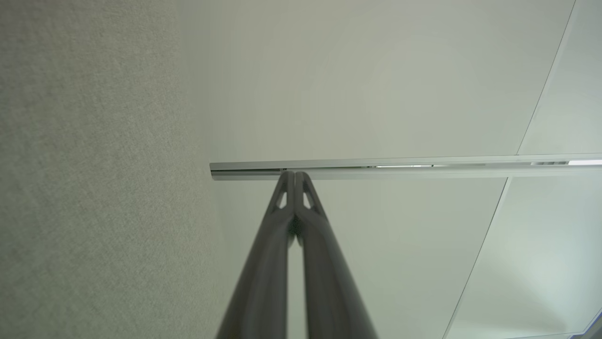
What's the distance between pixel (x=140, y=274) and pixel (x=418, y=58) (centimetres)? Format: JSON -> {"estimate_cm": 72.5}
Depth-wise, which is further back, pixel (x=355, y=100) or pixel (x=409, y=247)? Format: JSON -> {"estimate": "pixel (x=409, y=247)"}
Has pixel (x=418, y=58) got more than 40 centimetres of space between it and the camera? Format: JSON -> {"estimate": true}
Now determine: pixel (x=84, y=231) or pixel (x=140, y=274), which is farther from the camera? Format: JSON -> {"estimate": "pixel (x=140, y=274)"}
